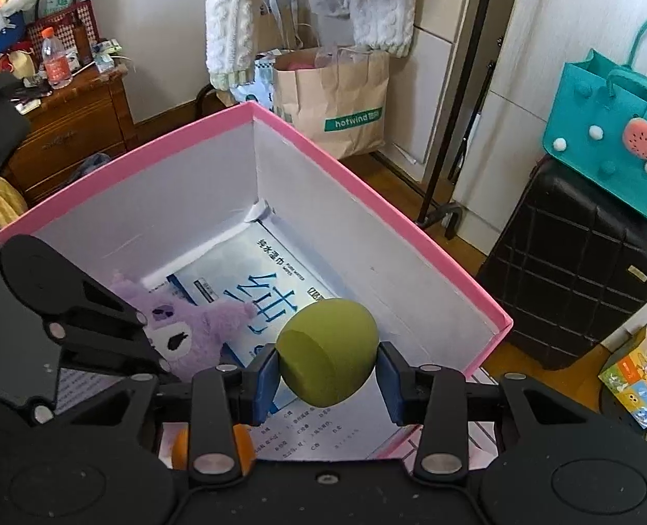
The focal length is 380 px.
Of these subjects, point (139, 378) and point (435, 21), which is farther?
point (435, 21)

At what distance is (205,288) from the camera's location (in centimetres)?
25.9

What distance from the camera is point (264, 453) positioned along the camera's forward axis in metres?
0.210

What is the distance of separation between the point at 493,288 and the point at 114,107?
108.1 cm

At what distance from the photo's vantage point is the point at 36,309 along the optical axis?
119 millimetres

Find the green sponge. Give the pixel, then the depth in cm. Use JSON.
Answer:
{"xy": [328, 352], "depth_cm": 12.5}

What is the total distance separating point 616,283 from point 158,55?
153.2 cm

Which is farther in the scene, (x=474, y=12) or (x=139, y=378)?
(x=474, y=12)

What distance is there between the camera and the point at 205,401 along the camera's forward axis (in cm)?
8.1

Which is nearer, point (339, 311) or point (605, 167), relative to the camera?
point (339, 311)

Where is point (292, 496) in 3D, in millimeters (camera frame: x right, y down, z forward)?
(-5, 34, 49)

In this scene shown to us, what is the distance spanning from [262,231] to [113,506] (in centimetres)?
25.8

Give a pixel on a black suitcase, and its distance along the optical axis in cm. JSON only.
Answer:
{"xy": [576, 269], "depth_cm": 65.4}

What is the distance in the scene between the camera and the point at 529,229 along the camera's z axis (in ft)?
2.289

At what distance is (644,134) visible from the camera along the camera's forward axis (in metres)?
0.431

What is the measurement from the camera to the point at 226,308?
230mm

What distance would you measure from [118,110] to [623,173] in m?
1.182

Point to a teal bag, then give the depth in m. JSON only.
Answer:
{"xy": [622, 135], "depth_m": 0.471}

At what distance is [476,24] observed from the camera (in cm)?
54.1

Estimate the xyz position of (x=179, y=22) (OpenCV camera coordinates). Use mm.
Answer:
(-518, -864, 1127)
